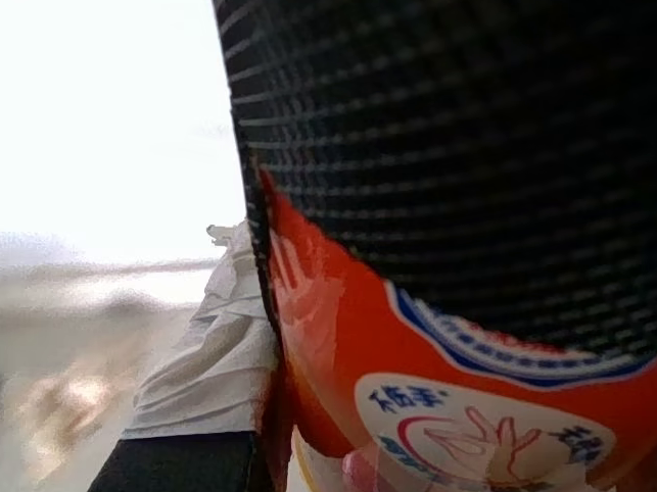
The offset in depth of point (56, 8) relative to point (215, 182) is -11.3 cm.
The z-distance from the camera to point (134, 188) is 46.8 cm.
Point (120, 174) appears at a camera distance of 45.7 cm.
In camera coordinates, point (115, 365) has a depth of 52.2 cm.
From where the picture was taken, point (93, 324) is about 55.1 cm away.
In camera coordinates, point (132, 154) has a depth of 44.4 cm.
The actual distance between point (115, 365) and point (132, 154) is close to 17.4 cm.
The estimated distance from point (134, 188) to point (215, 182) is 5.5 cm.
